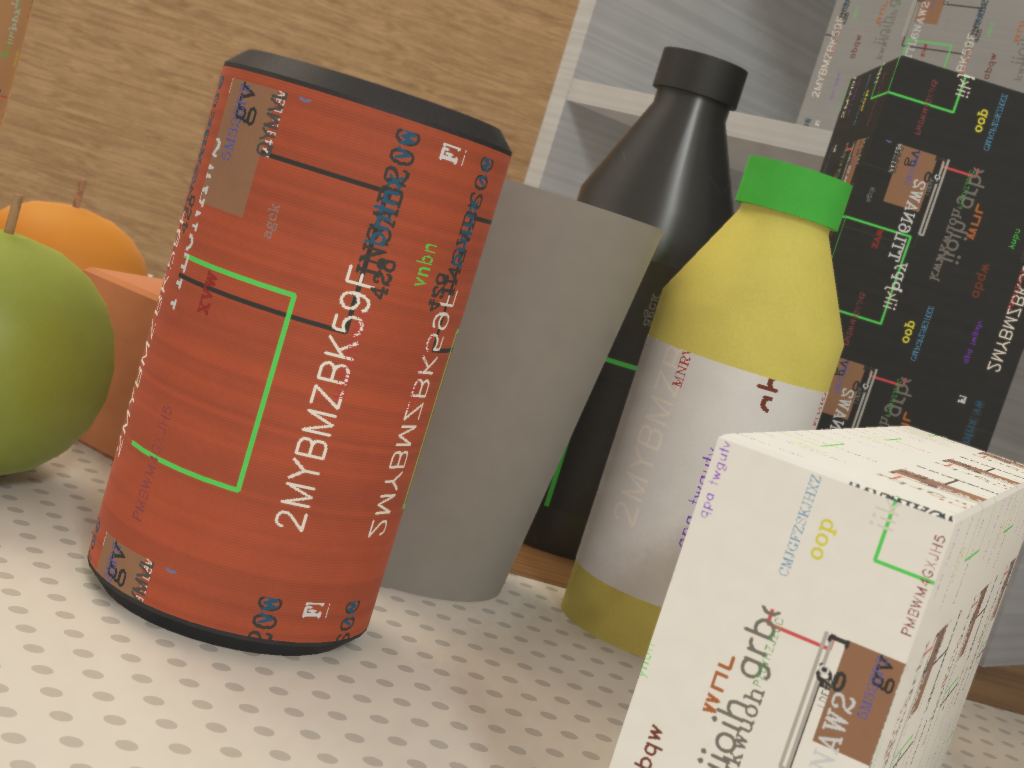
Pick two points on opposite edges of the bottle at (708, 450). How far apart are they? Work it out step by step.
Real size ~ 14.0 cm
Endpoints: (640, 656), (803, 167)
Apparent size = sqrt((803 - 640)**2 + (656 - 167)**2) = 515 px
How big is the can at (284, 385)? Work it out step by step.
Real size ~ 12.1 cm
Endpoints: (208, 642), (375, 83)
Apparent size = sqrt((375 - 208)**2 + (642 - 83)**2) = 583 px
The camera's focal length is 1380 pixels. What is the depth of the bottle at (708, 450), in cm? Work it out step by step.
Depth = focal length * real size / apparent size = 1380 * 14.0 / 515 = 37.5 cm
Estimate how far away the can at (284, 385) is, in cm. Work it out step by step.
Depth = focal length * real size / apparent size = 1380 * 12.1 / 583 = 28.6 cm
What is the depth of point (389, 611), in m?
0.35
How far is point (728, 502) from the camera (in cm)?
21.5
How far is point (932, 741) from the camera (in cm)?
30.6
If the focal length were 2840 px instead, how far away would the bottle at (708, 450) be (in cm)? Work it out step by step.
Depth = focal length * real size / apparent size = 2840 * 14.0 / 515 = 77.2 cm
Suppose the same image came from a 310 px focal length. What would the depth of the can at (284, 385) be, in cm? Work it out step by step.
Depth = focal length * real size / apparent size = 310 * 12.1 / 583 = 6.4 cm
